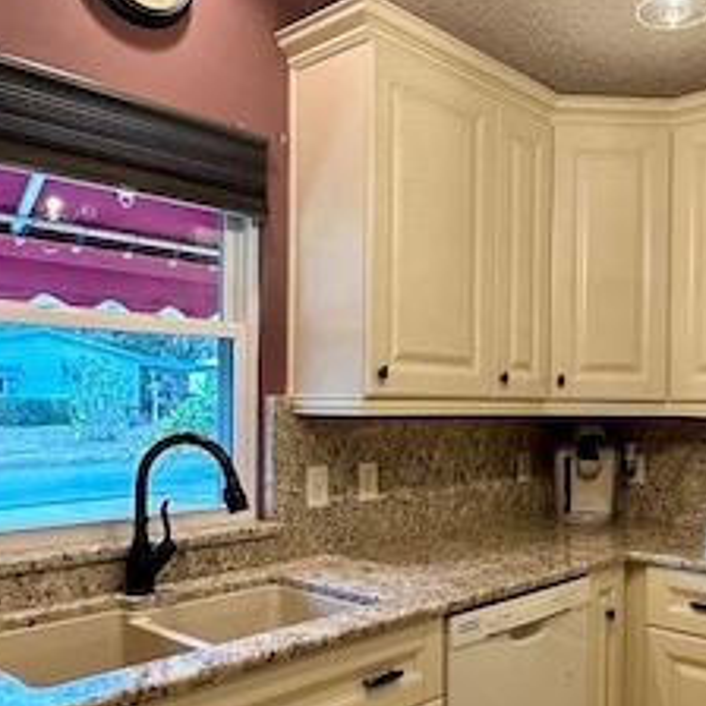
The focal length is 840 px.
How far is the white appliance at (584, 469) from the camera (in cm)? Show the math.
Opposite edges: (587, 426), (587, 525)
True size ≈ 36.6 cm
Size in pixels = 525 - 426 = 99 px
Distance from the camera = focal length × true size / size in pixels = 840 × 36.6 / 99 = 310.5 cm
